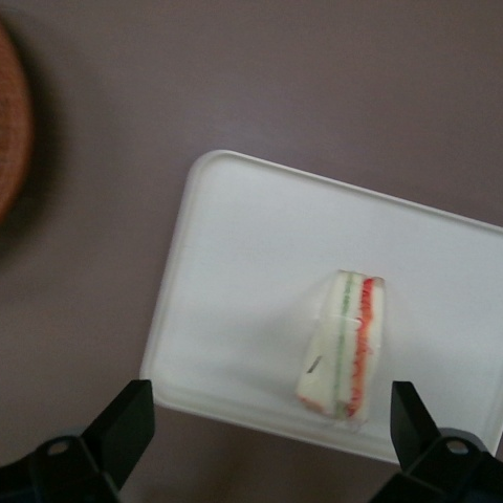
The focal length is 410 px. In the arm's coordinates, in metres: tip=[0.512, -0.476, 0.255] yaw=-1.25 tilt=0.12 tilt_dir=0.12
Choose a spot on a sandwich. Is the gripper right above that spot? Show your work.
Sandwich: pixel (347, 346)
Where the gripper would land: (287, 295)
Error right in the picture ≈ 0.056 m
Error up in the picture ≈ -0.042 m
Picture right, in the arm's axes = (cos(yaw), sin(yaw)) = (cos(-1.25), sin(-1.25)) = (0.315, -0.949)
Picture up, in the arm's axes = (-sin(yaw), cos(yaw)) = (0.949, 0.315)
Move = error right · picture right + error up · picture up = 0.056 · (0.315, -0.949) + (-0.042) · (0.949, 0.315) = (-0.022, -0.066) m
Goal = tip + move = (0.512, -0.476) + (-0.022, -0.066) = (0.490, -0.542) m
Length of the move = √((-0.022)² + (-0.066)²) = 0.070 m
Lined up (within 0.02 m)? 0.070 ≥ 0.02, so no
